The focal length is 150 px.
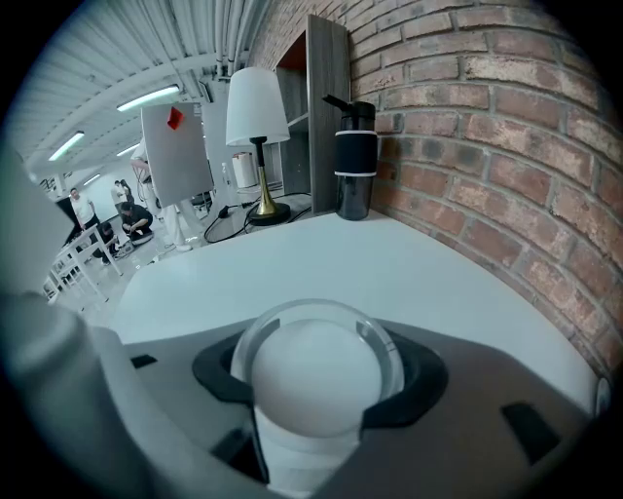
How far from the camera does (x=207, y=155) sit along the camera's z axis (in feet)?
3.532

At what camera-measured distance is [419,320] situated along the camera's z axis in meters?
0.131

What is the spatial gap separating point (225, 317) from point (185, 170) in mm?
1512

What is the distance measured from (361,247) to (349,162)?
171 millimetres

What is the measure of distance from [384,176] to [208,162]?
1563 millimetres

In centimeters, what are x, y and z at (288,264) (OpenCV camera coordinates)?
(-3.7, 2.5, 21.7)

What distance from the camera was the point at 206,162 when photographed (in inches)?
43.61

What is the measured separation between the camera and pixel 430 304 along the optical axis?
0.475 ft

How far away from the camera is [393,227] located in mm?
305

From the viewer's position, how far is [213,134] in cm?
100.2

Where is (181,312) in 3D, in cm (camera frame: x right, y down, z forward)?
(-16.9, 8.3, 14.2)

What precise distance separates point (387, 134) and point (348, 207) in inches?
8.10

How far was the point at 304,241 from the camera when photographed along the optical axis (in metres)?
0.270

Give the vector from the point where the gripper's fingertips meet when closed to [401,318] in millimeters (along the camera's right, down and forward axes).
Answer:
(102, 24, 30)

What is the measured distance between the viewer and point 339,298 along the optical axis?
165 millimetres

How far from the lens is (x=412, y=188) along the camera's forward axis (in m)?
0.276

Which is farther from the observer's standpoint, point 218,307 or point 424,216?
point 424,216

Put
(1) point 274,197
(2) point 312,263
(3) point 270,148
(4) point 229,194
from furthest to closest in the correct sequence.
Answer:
(3) point 270,148 > (4) point 229,194 > (1) point 274,197 > (2) point 312,263

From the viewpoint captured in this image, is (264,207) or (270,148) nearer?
(264,207)

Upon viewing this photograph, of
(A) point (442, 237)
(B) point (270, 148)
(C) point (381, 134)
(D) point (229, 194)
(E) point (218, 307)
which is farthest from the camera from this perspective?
(B) point (270, 148)

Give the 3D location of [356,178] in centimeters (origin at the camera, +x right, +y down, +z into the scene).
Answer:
(8.8, -14.1, 27.9)

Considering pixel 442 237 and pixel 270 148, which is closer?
pixel 442 237

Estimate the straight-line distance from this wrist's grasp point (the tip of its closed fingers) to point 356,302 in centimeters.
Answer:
7.8

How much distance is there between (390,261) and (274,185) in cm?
72.4

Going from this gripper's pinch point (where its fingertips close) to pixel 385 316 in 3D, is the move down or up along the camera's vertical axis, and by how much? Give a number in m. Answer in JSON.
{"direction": "down", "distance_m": 0.021}

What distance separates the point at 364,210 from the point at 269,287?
0.263m

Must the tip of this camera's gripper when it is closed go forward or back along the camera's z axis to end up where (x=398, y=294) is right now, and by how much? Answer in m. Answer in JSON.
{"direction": "forward", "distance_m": 0.056}
